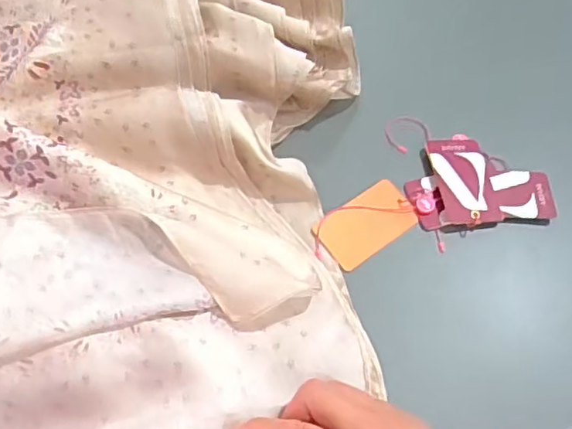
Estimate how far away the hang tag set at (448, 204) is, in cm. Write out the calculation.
Edges: (313, 237), (545, 174)
True span ≈ 19.0 cm
Span in the image = √((545 − 313)² + (237 − 174)²) = 240 px
Focal length ≈ 580 px
Distance from the camera = focal length × true span / span in the image = 580 × 19.0 / 240 = 45.9 cm
